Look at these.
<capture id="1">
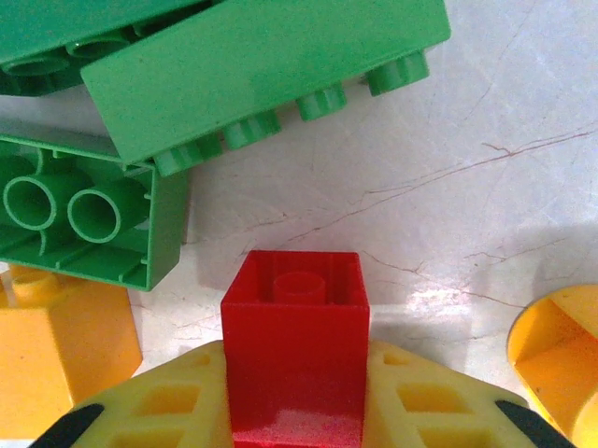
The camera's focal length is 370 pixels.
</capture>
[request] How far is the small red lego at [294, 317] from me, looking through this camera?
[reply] 7.7 cm.
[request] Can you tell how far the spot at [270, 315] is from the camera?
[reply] 7.7 cm.
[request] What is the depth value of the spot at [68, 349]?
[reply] 8.9 cm.
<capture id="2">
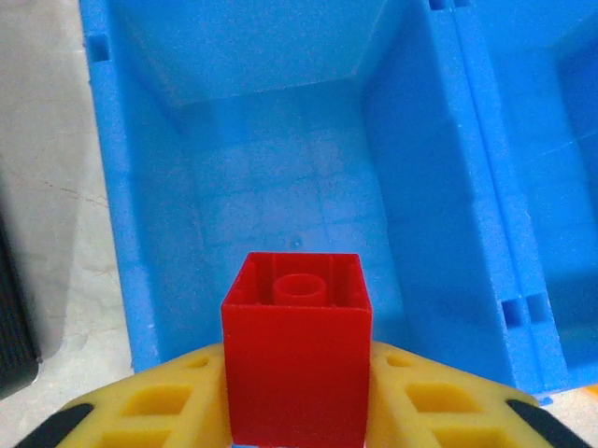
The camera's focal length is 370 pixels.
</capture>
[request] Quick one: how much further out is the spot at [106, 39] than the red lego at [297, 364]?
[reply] 6.7 cm.
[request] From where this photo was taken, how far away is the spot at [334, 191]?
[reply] 25.5 cm.
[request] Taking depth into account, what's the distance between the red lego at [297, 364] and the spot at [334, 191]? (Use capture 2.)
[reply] 18.7 cm.
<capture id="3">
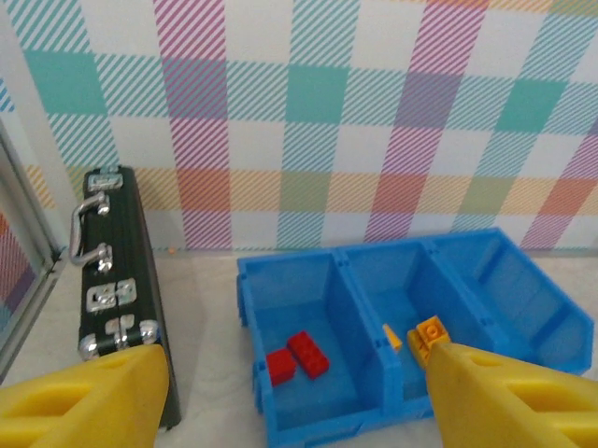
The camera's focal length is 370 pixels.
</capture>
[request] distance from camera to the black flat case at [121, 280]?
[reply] 35.1 cm.
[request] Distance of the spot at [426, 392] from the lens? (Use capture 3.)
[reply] 51.3 cm.
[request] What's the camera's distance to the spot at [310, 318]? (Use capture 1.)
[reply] 7.7 cm.
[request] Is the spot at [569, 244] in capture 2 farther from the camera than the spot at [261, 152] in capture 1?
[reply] Yes.
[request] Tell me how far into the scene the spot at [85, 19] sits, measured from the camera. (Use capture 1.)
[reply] 6.4 cm.
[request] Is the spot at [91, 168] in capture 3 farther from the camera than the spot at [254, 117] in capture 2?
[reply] Yes.
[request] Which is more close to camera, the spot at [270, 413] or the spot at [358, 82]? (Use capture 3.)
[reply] The spot at [270, 413].
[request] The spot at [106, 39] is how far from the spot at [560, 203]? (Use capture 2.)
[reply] 29.9 cm.
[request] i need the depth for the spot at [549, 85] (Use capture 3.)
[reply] 56.9 cm.
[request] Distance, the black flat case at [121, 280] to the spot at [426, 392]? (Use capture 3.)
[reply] 42.9 cm.
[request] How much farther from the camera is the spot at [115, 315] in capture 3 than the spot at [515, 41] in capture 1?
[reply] 23.6 cm.
